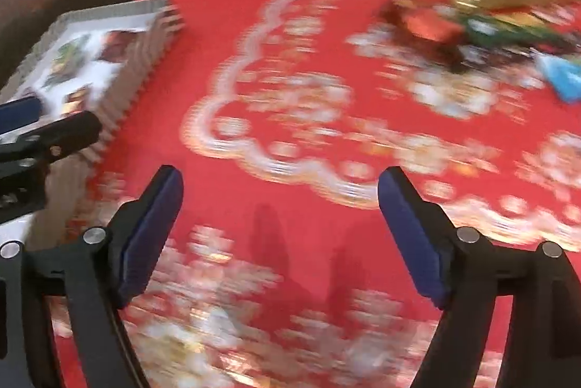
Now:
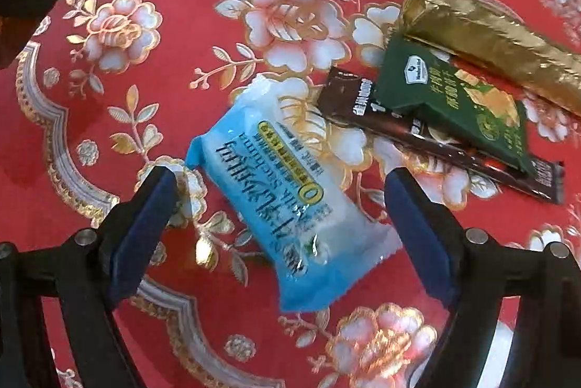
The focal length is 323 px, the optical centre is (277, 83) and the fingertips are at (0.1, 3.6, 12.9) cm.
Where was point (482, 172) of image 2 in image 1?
[546, 55]
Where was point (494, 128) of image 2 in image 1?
[536, 31]
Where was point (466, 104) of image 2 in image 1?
[516, 28]
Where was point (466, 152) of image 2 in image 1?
[531, 50]
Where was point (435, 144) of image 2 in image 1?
[517, 55]
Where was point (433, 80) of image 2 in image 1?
[494, 27]
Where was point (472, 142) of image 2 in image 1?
[532, 43]
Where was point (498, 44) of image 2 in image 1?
out of view
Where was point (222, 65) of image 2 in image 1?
[394, 80]
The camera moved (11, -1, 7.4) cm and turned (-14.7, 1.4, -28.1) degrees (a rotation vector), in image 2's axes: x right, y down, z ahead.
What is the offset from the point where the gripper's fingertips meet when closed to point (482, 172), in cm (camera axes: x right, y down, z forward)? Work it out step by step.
Same point in image 1: (546, 55)
Lens distortion: too large to triangulate
Estimated depth ~ 12.4 cm
Right of the camera ~ 9.5 cm
Down from the camera ~ 4.1 cm
From the fingertips = (right, down, depth) - fingertips = (9.5, 4.1, 12.4) - (0.1, 3.6, 12.9) = (9.4, 0.5, -0.5) cm
If I closed now, would that point be between the fingertips? no
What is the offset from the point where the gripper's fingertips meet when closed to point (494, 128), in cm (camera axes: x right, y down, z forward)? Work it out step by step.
Same point in image 1: (536, 31)
Lens distortion: too large to triangulate
Estimated depth ~ 12.1 cm
Right of the camera ~ 9.8 cm
Down from the camera ~ 2.0 cm
From the fingertips = (right, down, depth) - fingertips = (9.8, 2.0, 12.1) - (0.1, 3.6, 12.9) = (9.7, -1.6, -0.8) cm
If I closed now, would that point be between the fingertips? no
